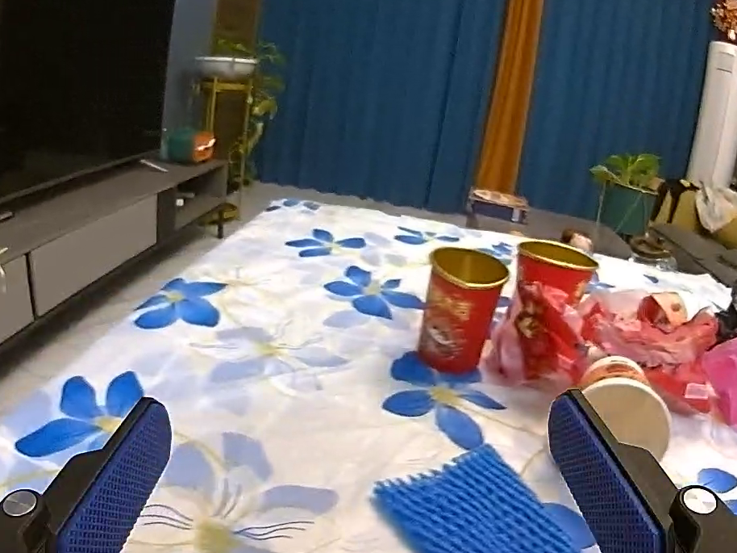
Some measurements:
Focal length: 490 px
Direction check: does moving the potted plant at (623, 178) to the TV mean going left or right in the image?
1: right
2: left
2
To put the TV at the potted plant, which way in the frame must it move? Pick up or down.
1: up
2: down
2
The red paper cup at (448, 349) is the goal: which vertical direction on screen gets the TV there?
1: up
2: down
2
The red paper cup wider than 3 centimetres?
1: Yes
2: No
1
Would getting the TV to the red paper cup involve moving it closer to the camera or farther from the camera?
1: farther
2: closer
2
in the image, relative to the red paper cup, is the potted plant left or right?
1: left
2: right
2
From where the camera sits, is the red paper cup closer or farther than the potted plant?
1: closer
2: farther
1
